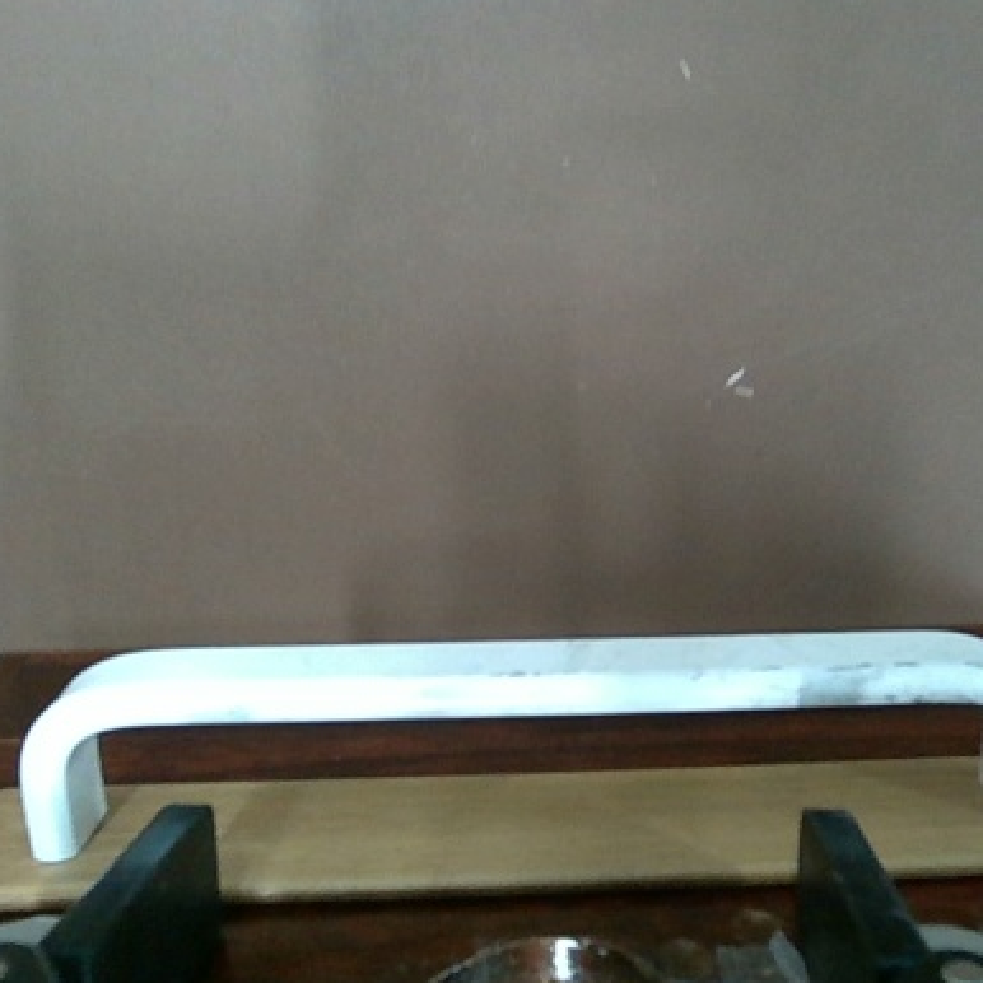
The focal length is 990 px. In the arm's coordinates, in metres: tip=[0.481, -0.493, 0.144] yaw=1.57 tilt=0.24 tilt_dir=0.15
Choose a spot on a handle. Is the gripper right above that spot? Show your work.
Handle: at (536, 681)
Spot straight below the gripper: (506, 865)
Gap right in the picture ≈ 0.006 m
Gap up in the picture ≈ 0.028 m
Picture right, in the arm's axes = (cos(yaw), sin(yaw)) = (cos(1.57), sin(1.57)) = (0.001, 1.000)
Picture up, in the arm's axes = (-sin(yaw), cos(yaw)) = (-1.000, 0.001)
Move = gap right × picture right + gap up × picture up = 0.006 × (0.001, 1.000) + 0.028 × (-1.000, 0.001) = (-0.028, 0.006) m
Goal = tip + move = (0.481, -0.493) + (-0.028, 0.006) = (0.453, -0.487) m
Length of the move = √((-0.028)² + 0.006²) = 0.029 m
Lined up (within 0.02 m)? 0.029 ≥ 0.02, so no
